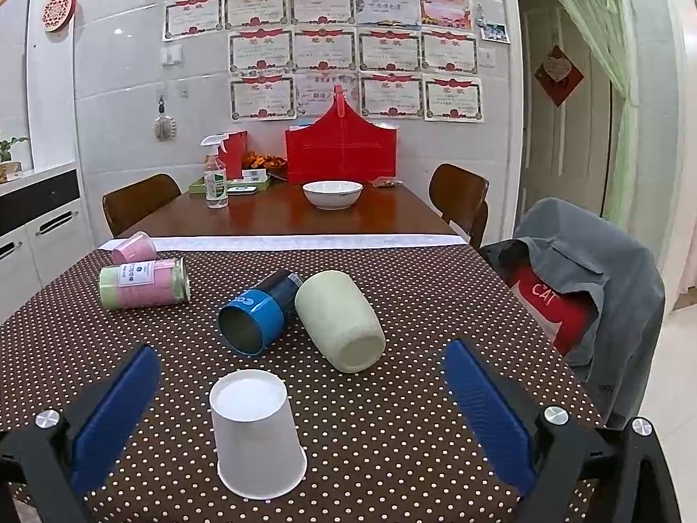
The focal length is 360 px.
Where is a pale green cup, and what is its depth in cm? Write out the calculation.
Position in the image: (340, 321)
Edges: (311, 340), (369, 303)
Apparent size = sqrt((369 - 311)^2 + (340 - 303)^2) = 69 px
Actual size ≈ 7.2 cm
Depth = focal length * actual size / apparent size = 360 * 7.2 / 69 = 37.6 cm
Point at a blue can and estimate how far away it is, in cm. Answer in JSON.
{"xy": [257, 312], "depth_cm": 37.5}
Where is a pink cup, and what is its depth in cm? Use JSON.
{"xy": [134, 248], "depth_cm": 60.5}
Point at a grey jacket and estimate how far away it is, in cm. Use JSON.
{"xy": [583, 279], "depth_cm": 54.3}
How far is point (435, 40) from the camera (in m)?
1.27
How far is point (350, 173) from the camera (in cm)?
130.1
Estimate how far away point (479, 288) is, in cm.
51.3
